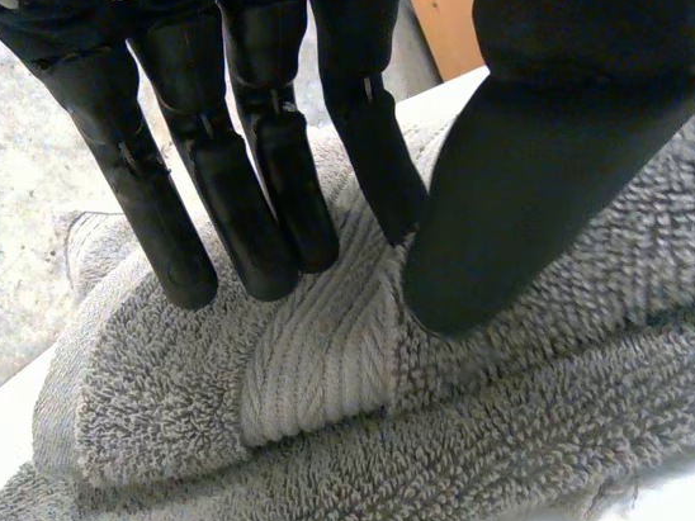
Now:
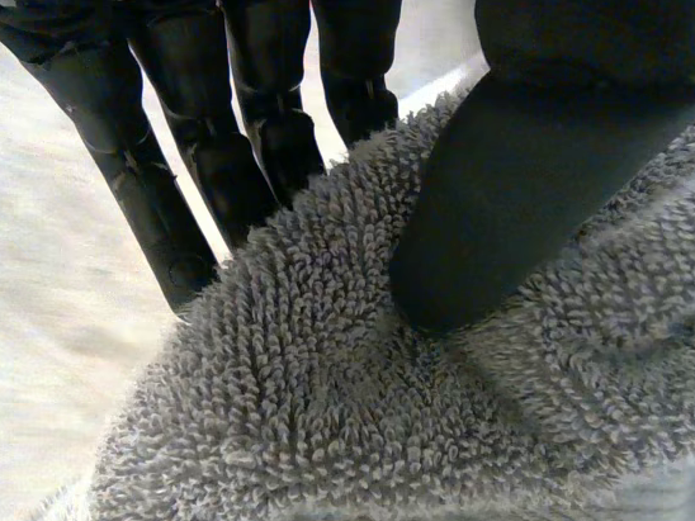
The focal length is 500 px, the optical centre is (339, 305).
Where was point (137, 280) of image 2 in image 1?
out of view
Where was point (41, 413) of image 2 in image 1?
out of view
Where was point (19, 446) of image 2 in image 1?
out of view
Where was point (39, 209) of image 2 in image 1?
out of view
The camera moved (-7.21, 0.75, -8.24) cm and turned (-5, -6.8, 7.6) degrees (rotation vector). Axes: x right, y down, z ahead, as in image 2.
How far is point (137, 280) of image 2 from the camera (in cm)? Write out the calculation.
In image 1: out of view, so can't triangulate
Estimated depth: about 60.1 cm
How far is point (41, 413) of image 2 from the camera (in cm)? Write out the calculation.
In image 1: out of view, so can't triangulate
Estimated depth: about 51.9 cm
